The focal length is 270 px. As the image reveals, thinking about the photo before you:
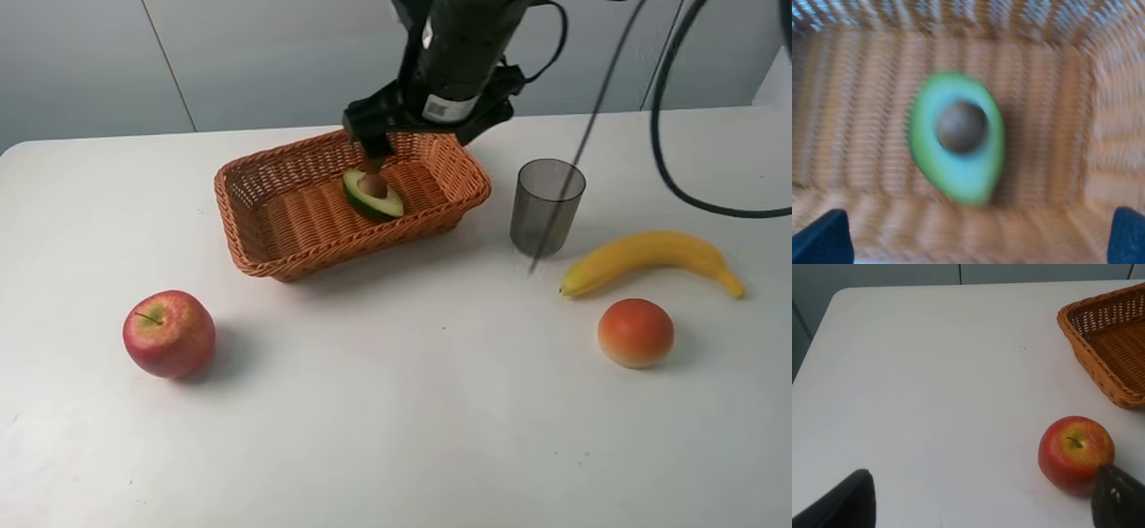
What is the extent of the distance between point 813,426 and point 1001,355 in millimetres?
326

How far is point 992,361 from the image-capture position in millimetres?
487

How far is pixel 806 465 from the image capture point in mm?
375

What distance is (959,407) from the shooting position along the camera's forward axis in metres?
0.426

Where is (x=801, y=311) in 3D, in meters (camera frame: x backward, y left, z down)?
(-0.909, 0.549, -0.242)

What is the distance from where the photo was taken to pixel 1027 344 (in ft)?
1.681

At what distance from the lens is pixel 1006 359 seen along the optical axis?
1.608 ft

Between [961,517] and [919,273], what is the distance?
68.4 cm

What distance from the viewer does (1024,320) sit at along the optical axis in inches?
21.93

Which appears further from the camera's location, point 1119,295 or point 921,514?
point 1119,295

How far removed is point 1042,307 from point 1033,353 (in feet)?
0.479

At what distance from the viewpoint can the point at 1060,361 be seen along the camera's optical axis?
48.0 centimetres

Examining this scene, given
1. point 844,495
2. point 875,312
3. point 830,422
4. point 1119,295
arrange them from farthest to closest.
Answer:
1. point 875,312
2. point 1119,295
3. point 830,422
4. point 844,495

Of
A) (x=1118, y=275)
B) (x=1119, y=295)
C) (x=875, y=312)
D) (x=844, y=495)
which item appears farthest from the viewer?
(x=1118, y=275)

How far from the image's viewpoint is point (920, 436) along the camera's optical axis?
396mm

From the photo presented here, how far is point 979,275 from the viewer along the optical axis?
79.5cm

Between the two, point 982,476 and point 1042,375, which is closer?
point 982,476

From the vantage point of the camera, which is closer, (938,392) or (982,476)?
(982,476)

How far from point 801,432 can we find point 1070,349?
1.521 feet

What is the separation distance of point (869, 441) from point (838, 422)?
66mm

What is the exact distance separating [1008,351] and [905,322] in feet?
0.744

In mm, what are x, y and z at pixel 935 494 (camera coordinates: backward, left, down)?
(-346, 41, 140)

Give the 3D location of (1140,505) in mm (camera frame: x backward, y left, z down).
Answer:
(-80, -50, 36)
